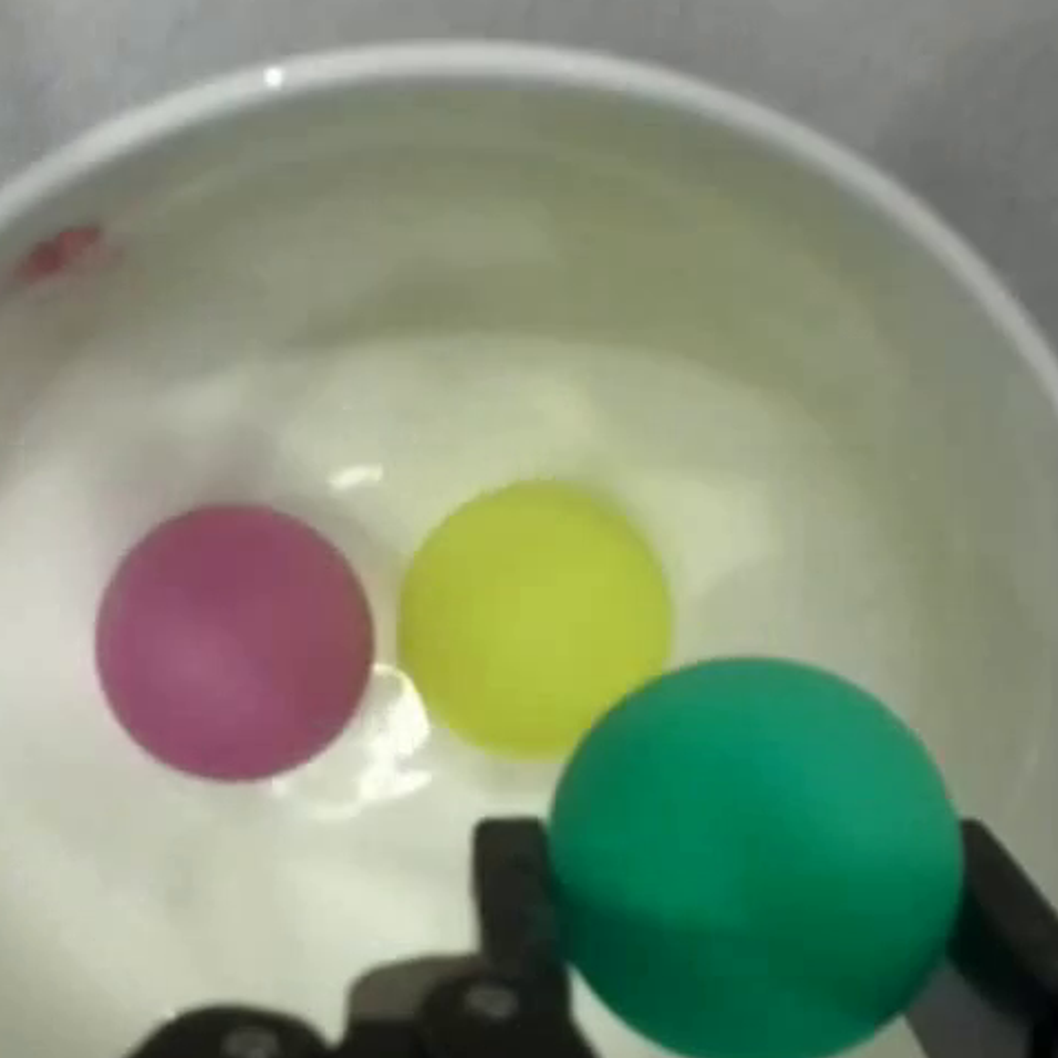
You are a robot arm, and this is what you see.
If someone meant to list the yellow ball seen at 536,596 and the pink ball seen at 231,607 from right to left but mistakenly went left to right, which would they name first, the pink ball seen at 231,607 or the yellow ball seen at 536,596?
Answer:
The pink ball.
To drag a cursor across this photo from the yellow ball seen at 536,596 to the pink ball seen at 231,607, which way would you move the mouse, right or left?
Answer:
Left.
